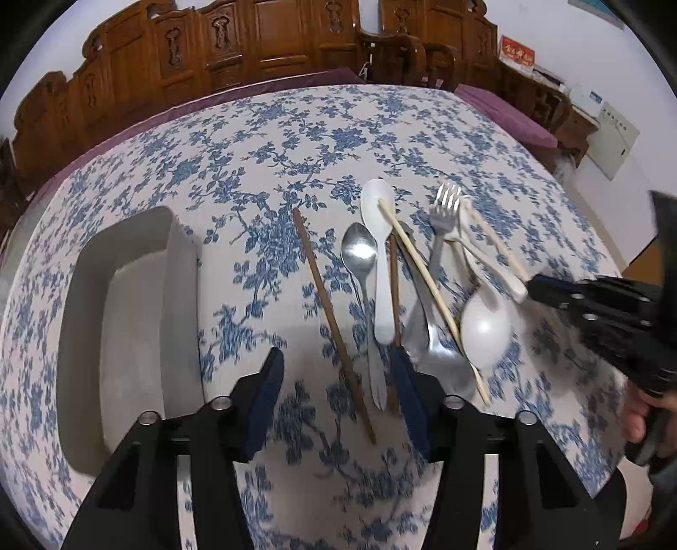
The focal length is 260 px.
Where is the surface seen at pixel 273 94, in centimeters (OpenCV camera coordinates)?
(-13.5, -40.7, 42.6)

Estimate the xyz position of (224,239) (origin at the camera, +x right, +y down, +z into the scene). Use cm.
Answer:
(-10.6, -4.5, 22.4)

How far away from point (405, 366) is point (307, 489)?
112mm

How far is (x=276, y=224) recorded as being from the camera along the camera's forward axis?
0.232 m

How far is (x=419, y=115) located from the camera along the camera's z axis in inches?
14.91

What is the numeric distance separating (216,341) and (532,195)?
0.424 metres

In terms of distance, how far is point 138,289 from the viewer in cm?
19.3

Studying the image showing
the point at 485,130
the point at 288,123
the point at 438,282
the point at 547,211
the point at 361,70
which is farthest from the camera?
the point at 361,70

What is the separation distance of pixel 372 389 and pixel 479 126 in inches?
20.20

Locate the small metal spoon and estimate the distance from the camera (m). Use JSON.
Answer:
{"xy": [360, 250], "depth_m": 0.202}

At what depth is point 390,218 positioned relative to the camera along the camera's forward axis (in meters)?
0.219

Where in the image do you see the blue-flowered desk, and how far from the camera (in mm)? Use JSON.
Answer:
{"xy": [296, 140], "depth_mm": 312}

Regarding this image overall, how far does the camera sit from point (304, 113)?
365 millimetres

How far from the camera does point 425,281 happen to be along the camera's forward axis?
0.200 meters

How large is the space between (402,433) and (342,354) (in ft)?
0.225

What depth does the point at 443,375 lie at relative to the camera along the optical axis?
16.4 cm

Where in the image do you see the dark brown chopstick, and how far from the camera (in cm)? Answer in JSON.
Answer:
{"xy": [326, 305], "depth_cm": 19.2}

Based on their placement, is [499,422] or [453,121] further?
[453,121]

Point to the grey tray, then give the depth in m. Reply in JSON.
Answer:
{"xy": [127, 330], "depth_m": 0.172}

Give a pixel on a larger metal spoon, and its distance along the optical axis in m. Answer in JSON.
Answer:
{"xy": [440, 360], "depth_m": 0.171}

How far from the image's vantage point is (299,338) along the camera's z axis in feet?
0.590

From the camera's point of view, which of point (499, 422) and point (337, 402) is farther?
point (337, 402)
